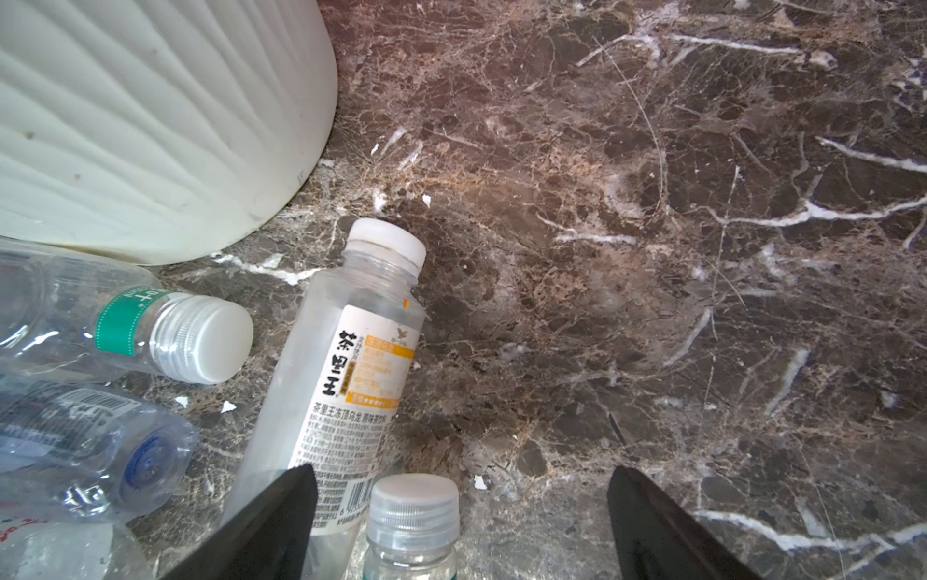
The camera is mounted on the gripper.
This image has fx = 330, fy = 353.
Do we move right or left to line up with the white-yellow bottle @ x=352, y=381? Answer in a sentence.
To line up with the white-yellow bottle @ x=352, y=381, the gripper must shift left.
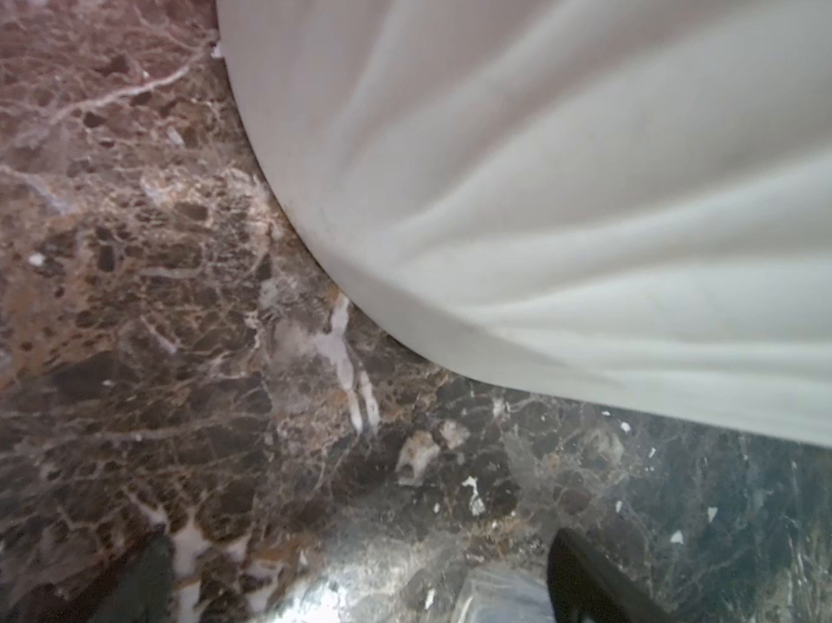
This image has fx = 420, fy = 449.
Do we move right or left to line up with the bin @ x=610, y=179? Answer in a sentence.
To line up with the bin @ x=610, y=179, the gripper must shift right.
